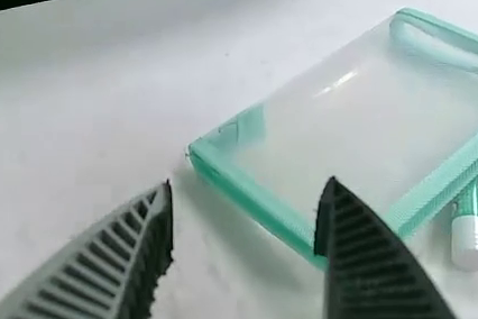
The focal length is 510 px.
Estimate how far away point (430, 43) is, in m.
0.397
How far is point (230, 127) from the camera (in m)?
0.339
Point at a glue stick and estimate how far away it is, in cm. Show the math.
Pixel: (471, 230)
Edge pixels: (470, 184), (473, 270)
Size in pixels = √((473 − 470)² + (270 − 184)²) = 86 px
Actual size ≈ 4.7 cm
Distance from the camera = focal length × actual size ÷ size in pixels = 510 × 4.7 ÷ 86 = 27.9 cm
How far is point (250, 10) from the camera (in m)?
0.454
